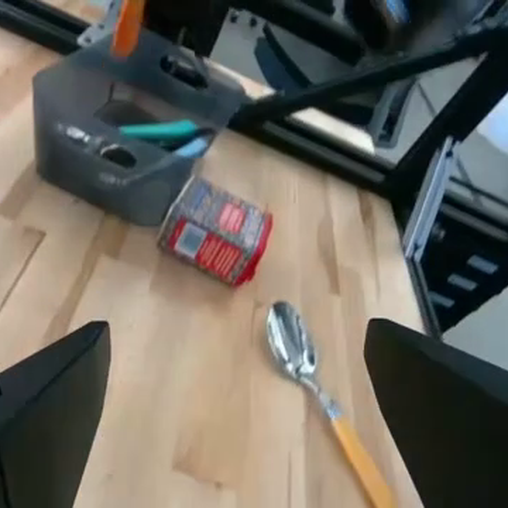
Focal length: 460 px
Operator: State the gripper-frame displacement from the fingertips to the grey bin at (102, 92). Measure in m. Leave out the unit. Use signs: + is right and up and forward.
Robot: -0.108, 0.056, 0.389
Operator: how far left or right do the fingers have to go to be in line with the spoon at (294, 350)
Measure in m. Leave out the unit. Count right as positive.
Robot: 0.063
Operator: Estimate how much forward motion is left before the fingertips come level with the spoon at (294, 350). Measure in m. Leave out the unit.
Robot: 0.211
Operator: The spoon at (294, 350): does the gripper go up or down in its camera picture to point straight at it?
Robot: down
